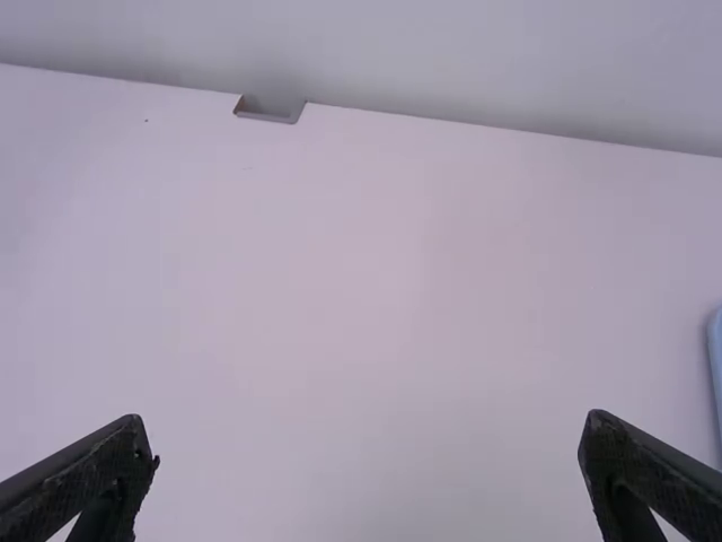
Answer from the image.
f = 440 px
**Question:** Work out how far the spot at (19, 237) is from the camera's viewpoint.
**Answer:** About 13.8 in.

**Question:** Work out how far the spot at (694, 20) is from the camera's viewpoint.
**Answer:** About 12.1 in.

**Question:** The spot at (382, 479) closer than 20 in to the lens? Answer yes or no.
**Answer:** Yes.

**Question:** Estimate depth: the spot at (442, 46).
**Answer:** About 14.5 in.

